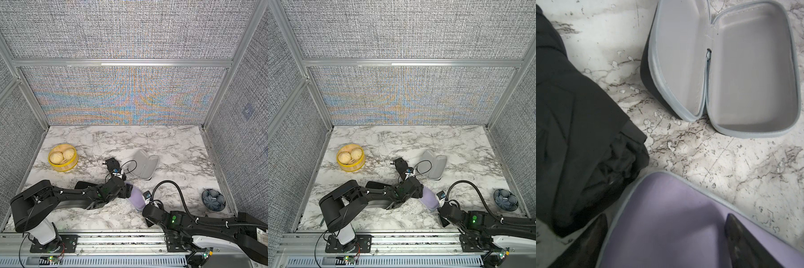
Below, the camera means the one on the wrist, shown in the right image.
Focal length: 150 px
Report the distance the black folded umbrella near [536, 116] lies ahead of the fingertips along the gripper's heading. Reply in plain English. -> Along the gripper's pointing direction, the black folded umbrella near [536, 116] lies ahead of the fingertips by 0.6 centimetres.
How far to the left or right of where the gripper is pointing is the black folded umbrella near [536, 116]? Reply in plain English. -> The arm's lateral step to align the jaws with the black folded umbrella near [536, 116] is 6.1 centimetres left.
